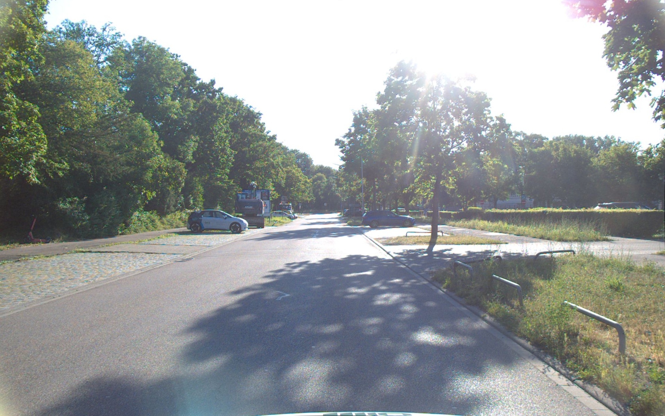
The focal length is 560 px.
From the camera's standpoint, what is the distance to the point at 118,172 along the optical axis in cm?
3072

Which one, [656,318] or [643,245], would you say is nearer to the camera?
[656,318]

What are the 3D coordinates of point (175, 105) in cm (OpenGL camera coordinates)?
(-1408, 816, -4847)

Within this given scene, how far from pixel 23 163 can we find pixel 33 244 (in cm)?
460

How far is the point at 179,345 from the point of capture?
6.39m

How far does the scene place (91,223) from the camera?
1155 inches

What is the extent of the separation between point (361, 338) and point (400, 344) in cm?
47

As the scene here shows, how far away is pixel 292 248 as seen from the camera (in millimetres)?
22808

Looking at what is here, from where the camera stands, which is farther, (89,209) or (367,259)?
(89,209)

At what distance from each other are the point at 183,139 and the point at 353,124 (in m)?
18.6

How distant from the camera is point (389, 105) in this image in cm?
2834

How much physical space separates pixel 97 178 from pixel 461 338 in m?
29.2

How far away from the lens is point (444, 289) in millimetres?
10956

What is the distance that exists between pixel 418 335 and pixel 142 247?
804 inches

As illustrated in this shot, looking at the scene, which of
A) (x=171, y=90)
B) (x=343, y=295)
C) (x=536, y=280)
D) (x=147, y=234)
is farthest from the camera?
(x=171, y=90)

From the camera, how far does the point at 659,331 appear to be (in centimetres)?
660

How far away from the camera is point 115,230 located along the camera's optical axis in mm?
32010

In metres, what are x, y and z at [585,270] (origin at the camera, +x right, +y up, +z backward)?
(5.67, -1.45, -12.79)

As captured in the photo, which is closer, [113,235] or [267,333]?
[267,333]

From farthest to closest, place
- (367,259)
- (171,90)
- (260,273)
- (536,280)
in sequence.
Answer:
(171,90)
(367,259)
(260,273)
(536,280)

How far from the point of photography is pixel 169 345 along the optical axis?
6373 millimetres

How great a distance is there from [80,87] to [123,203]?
728 cm

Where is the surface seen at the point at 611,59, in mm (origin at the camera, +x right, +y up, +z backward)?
(3600, 1823, -7357)
